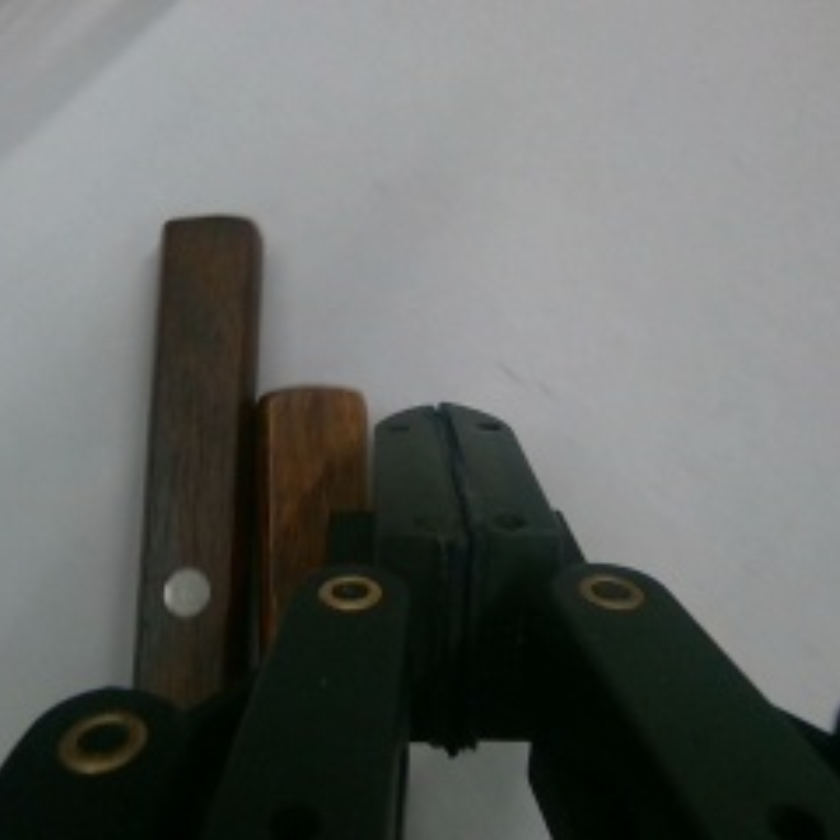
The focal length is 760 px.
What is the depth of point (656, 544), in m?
0.115
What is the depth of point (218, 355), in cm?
11.3
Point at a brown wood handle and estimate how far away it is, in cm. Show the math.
Pixel: (201, 477)
Edge pixels: (149, 458), (250, 464)
Size in the image = √((250 - 149)² + (464 - 458)²) = 101 px
True size ≈ 1.4 cm
Distance from the camera = focal length · true size / size in the image = 760 · 1.4 / 101 = 10.5 cm
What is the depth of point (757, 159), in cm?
14.5
